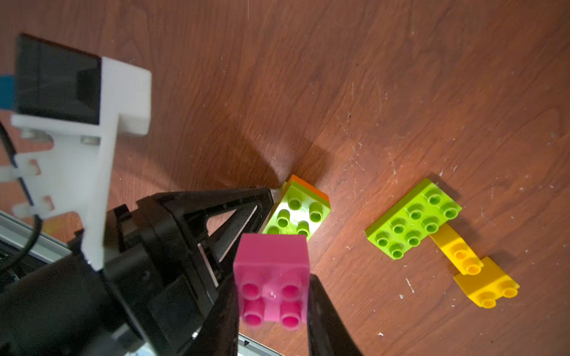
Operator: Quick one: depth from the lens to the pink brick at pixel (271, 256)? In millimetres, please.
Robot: About 82mm.
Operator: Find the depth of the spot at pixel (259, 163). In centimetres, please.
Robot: The depth is 17.0cm.
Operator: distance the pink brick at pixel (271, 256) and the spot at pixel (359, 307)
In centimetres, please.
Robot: Approximately 18.5cm.
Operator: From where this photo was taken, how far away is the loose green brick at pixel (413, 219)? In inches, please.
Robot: Its depth is about 6.0in.
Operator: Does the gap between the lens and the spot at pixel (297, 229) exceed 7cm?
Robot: yes
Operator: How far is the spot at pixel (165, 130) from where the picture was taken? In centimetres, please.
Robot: The depth is 17.3cm.
